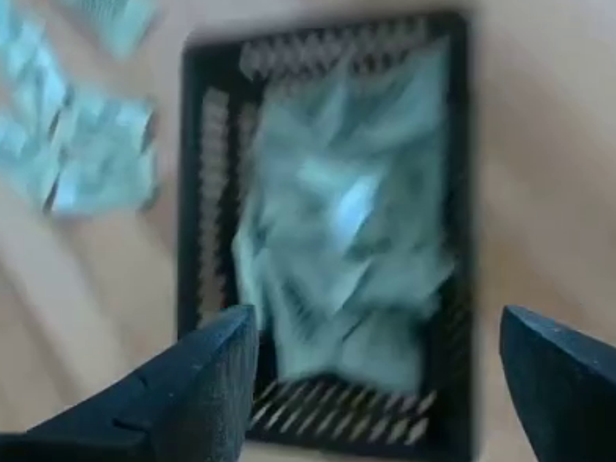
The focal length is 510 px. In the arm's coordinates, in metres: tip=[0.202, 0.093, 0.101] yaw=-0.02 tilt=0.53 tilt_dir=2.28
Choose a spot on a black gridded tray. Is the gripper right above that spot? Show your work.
Black gridded tray: pixel (322, 414)
Where the gripper would land: (448, 295)
Offset right in the picture ≈ -0.050 m
Offset up in the picture ≈ -0.049 m
Picture right, in the arm's axes = (cos(yaw), sin(yaw)) = (cos(-0.02), sin(-0.02)) = (1.000, -0.020)
Picture up, in the arm's axes = (-sin(yaw), cos(yaw)) = (0.020, 1.000)
Move = offset right × picture right + offset up × picture up = -0.050 × (1.000, -0.020) + (-0.049) × (0.020, 1.000) = (-0.051, -0.048) m
Goal = tip + move = (0.202, 0.093) + (-0.051, -0.048) = (0.151, 0.045) m
Length of the move = √((-0.051)² + (-0.048)²) = 0.070 m
Lined up (within 0.02 m)? 0.070 ≥ 0.02, so no
